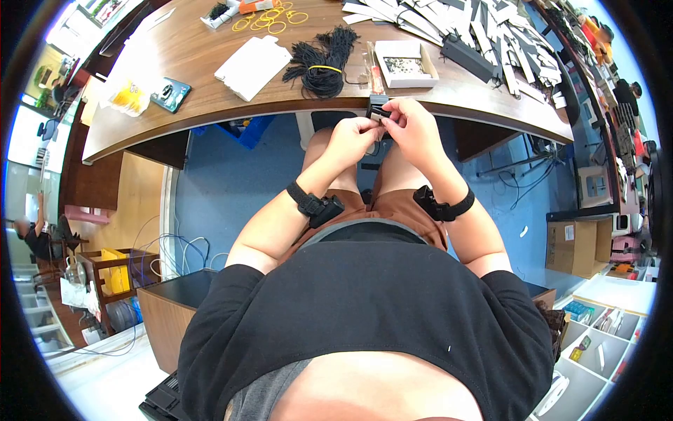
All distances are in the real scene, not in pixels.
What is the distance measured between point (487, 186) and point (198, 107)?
55.21 inches

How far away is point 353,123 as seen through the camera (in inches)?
13.15

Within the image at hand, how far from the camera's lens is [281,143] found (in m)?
1.09

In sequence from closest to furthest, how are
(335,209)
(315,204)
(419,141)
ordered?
(419,141) → (315,204) → (335,209)

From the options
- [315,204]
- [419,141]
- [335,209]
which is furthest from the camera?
[335,209]

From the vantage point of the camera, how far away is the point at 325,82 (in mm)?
331

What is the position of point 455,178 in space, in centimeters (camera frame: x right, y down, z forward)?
(17.8, -3.7, 28.7)

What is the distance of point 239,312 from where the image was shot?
0.589 feet

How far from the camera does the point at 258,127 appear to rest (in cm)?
104.0

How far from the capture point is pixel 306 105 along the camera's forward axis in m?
0.36

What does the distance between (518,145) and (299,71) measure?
5.144 ft

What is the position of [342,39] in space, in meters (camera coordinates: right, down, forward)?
(0.013, -0.320, 0.333)

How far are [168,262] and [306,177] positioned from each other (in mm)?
1288

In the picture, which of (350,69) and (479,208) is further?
(350,69)

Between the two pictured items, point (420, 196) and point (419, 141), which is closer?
point (419, 141)

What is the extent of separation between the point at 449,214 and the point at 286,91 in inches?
14.01

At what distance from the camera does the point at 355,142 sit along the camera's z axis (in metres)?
0.33

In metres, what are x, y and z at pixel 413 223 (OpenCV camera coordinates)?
(0.178, 0.045, 0.475)

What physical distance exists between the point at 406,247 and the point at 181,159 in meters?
1.39

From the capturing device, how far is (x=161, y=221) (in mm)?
1047

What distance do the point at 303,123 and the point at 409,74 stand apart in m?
0.58

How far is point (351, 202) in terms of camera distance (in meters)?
0.52

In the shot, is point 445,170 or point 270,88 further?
point 270,88
